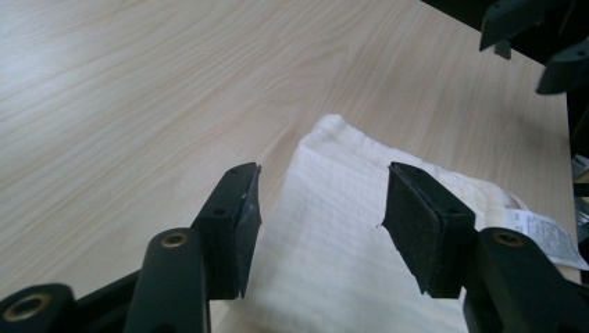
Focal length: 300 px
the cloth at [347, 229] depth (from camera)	164 mm
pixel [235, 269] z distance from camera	74 mm
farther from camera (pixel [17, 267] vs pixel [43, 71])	pixel [43, 71]
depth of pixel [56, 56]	207 mm
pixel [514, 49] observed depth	402 mm
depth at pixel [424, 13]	385 mm
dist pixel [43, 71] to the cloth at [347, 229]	220 mm
